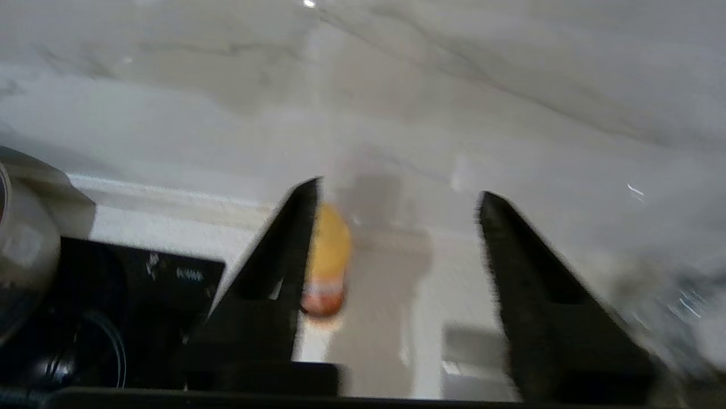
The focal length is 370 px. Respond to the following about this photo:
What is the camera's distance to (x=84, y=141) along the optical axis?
0.407m

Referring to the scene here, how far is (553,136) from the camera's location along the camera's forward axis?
1.078ft

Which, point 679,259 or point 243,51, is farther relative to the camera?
point 679,259

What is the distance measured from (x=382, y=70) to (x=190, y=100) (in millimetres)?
182

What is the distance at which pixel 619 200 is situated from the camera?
15.39 inches

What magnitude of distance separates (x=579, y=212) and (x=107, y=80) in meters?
0.500

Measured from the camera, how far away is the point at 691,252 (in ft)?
1.457

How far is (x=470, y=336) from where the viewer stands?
44.4cm

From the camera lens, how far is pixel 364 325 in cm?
44.2

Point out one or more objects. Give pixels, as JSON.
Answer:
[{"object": "soap bottle", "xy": [326, 258]}]

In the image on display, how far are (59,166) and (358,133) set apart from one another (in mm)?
385

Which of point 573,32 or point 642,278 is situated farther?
point 642,278

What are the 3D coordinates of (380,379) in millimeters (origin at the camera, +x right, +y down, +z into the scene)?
(19, 191, 415)

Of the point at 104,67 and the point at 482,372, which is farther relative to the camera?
the point at 482,372

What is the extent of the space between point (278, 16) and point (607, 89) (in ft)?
0.810

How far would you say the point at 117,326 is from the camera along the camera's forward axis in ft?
1.385

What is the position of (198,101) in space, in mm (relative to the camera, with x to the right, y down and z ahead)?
(-153, -99, 340)

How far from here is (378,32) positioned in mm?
261
